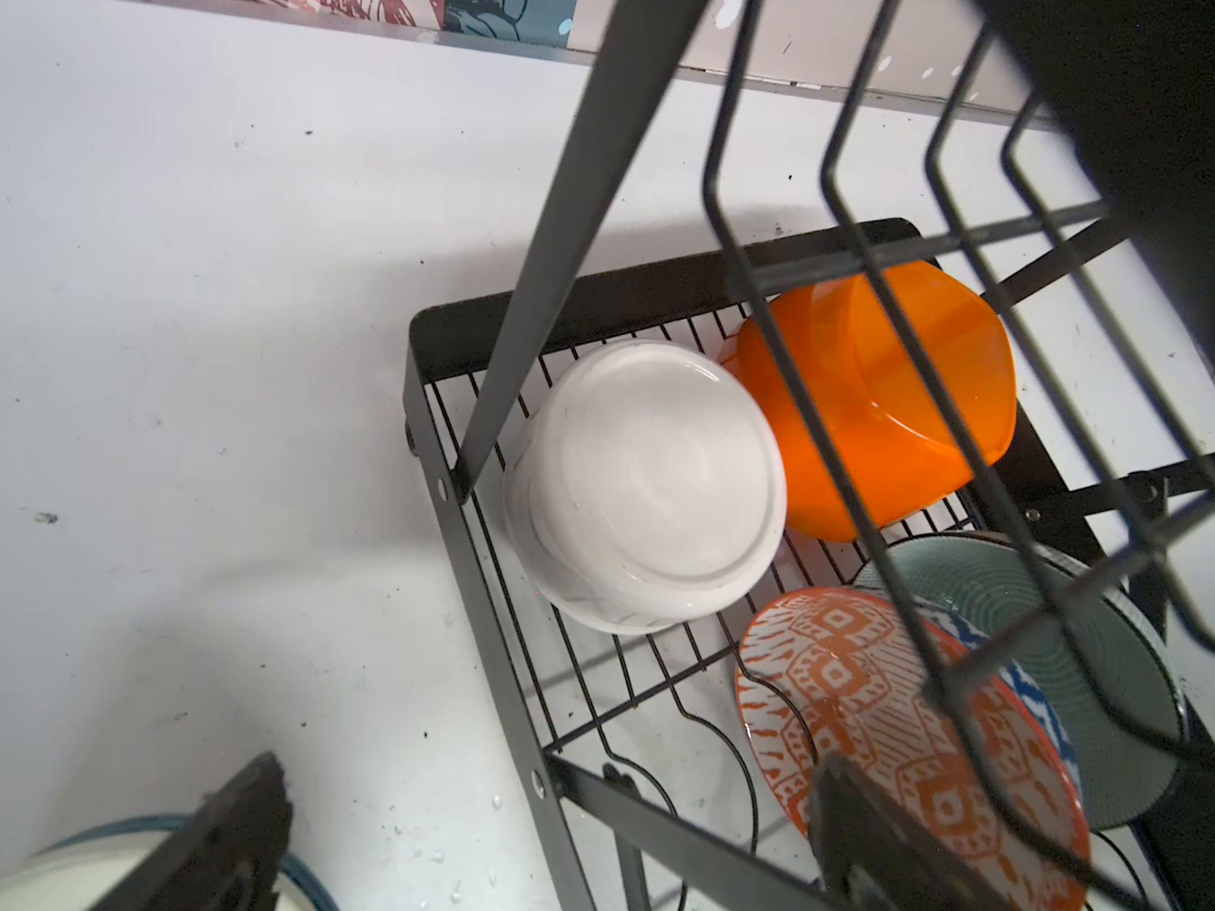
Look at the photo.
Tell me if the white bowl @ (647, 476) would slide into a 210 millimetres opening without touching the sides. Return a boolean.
True
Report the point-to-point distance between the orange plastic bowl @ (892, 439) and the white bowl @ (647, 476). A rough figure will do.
98 millimetres.
